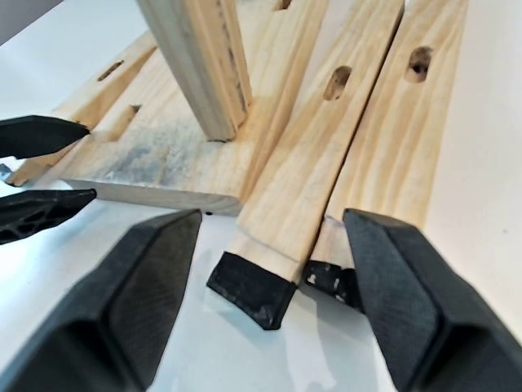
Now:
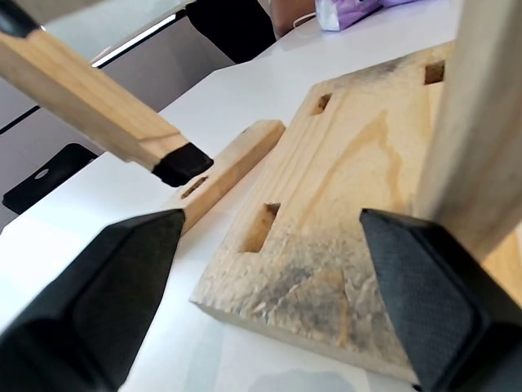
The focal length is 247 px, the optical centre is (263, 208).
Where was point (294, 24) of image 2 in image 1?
out of view
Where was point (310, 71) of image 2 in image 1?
out of view
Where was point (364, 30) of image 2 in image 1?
out of view
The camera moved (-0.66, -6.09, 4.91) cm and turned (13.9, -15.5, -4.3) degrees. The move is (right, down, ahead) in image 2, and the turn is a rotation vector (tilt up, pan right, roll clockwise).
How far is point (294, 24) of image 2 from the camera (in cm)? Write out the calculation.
Same point in image 1: out of view, so can't triangulate
Depth by eye ≈ 70.9 cm
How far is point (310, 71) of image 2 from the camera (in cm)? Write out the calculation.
Same point in image 1: out of view, so can't triangulate
Depth by eye ≈ 37.4 cm
